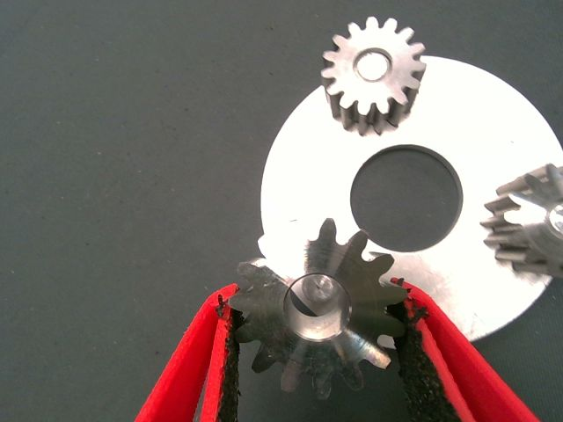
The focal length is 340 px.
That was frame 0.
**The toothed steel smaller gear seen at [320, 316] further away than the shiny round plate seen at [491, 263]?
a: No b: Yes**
a

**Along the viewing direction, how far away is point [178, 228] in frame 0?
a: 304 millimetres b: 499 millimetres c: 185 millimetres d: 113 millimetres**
c

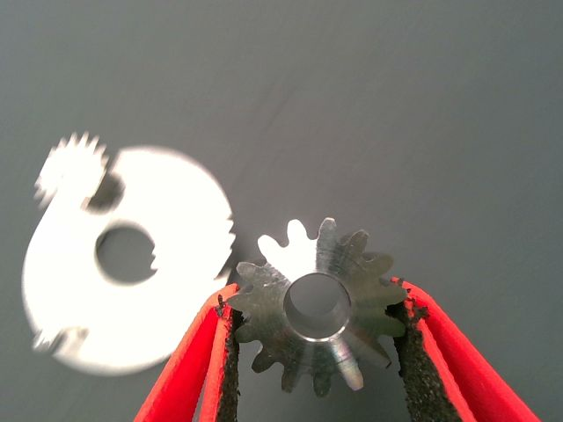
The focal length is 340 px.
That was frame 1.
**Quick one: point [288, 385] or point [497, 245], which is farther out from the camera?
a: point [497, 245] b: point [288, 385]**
a

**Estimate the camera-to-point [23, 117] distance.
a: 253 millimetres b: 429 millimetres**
a

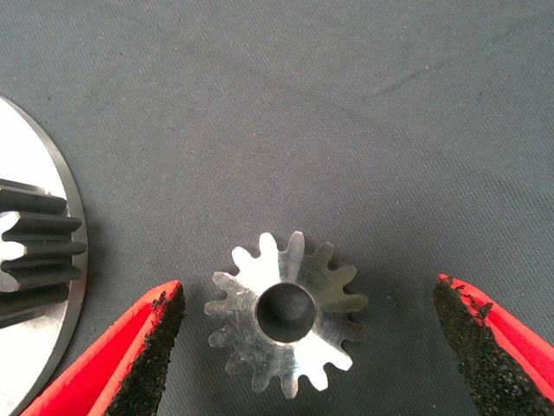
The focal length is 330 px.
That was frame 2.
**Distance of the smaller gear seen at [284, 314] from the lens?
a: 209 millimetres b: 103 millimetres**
b

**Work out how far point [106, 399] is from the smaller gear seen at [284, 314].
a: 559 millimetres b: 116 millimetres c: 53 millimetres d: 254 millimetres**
c

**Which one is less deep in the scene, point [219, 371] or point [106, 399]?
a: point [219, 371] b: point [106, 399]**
b

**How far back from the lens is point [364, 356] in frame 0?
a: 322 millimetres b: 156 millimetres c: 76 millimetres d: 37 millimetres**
c

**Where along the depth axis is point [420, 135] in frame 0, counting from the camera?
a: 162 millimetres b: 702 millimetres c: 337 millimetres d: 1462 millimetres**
a

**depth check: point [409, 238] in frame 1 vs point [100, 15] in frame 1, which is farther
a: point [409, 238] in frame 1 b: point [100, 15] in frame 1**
b

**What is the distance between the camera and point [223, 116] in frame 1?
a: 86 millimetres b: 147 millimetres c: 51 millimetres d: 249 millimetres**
d

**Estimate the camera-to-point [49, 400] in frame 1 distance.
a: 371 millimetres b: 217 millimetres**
b

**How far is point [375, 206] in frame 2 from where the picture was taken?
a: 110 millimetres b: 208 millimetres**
a

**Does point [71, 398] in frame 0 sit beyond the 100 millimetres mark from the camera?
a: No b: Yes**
b

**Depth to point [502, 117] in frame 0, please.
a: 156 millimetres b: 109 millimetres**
a

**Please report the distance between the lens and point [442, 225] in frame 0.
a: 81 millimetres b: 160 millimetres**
b

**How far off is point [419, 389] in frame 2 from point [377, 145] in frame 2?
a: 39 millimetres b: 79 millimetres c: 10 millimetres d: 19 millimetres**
b

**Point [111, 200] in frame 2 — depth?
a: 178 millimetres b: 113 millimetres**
b

